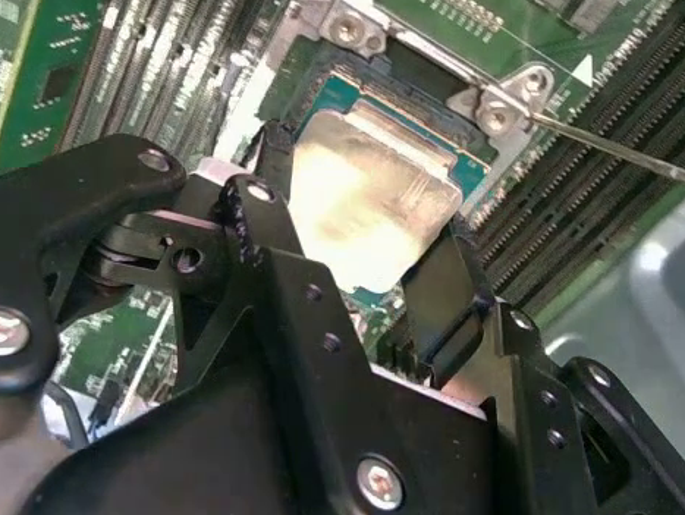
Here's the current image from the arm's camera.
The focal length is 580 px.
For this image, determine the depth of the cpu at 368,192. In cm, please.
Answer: 14.1 centimeters.
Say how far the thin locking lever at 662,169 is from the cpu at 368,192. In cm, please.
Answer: 6.2 centimeters.
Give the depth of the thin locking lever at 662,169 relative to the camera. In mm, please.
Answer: 113 millimeters.
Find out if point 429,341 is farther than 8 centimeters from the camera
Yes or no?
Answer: Yes.
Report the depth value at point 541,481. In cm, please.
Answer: 7.7 centimeters.
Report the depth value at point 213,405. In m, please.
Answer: 0.069 meters.
